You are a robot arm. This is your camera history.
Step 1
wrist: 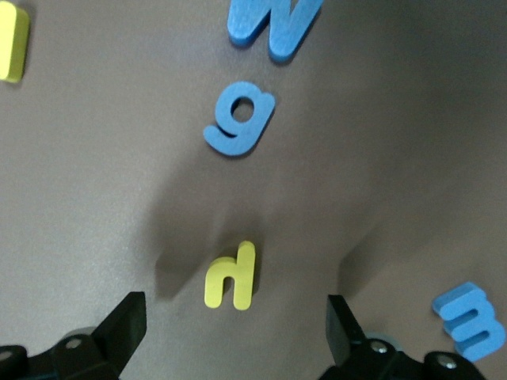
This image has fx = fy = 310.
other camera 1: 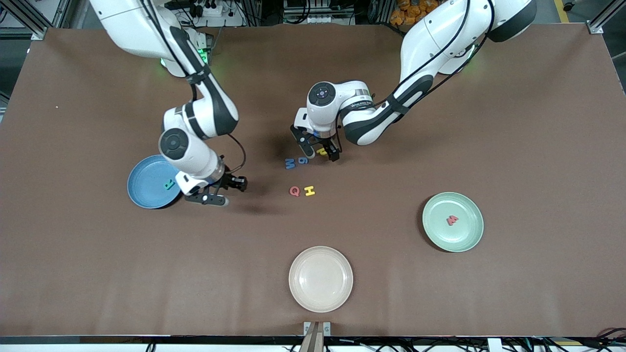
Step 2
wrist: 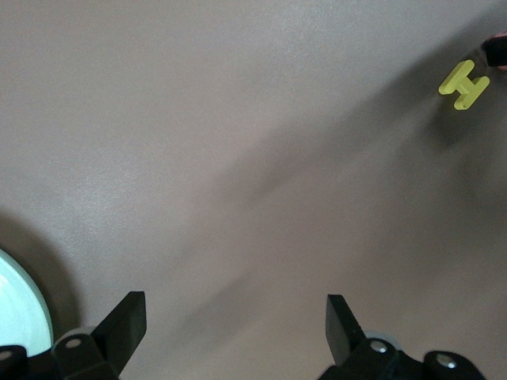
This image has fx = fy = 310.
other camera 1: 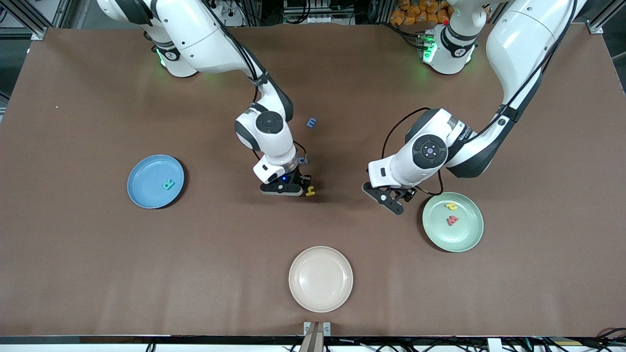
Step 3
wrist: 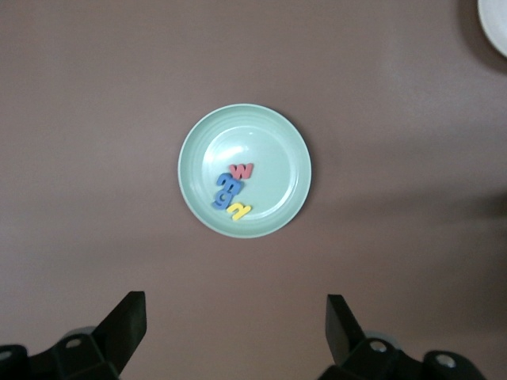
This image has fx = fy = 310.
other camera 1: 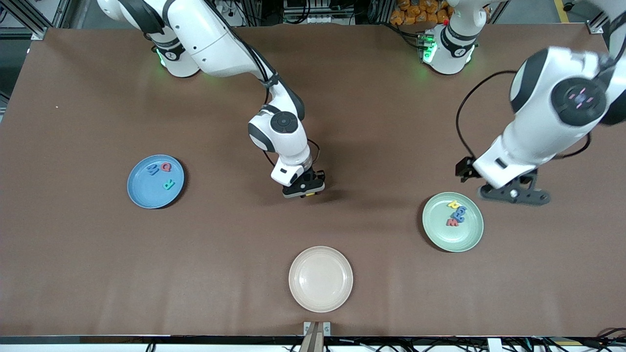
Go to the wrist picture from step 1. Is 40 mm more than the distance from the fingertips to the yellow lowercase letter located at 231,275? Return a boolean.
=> true
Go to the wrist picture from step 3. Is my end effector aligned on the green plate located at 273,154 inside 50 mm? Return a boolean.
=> false
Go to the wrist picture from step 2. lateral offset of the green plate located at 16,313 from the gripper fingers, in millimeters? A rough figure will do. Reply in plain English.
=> Should be 186 mm to the left.
